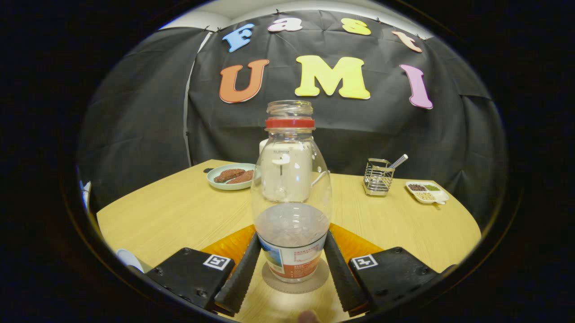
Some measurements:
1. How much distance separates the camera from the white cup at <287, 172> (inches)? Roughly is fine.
Estimated at 4 in.
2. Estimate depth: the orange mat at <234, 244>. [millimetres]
94 mm or so.
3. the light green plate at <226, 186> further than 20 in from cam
No
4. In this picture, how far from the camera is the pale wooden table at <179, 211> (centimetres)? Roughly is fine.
Depth: 29 cm.
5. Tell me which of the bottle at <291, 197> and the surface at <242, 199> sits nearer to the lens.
That's the bottle at <291, 197>.
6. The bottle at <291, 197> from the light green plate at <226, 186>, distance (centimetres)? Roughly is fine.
Looks like 36 cm.
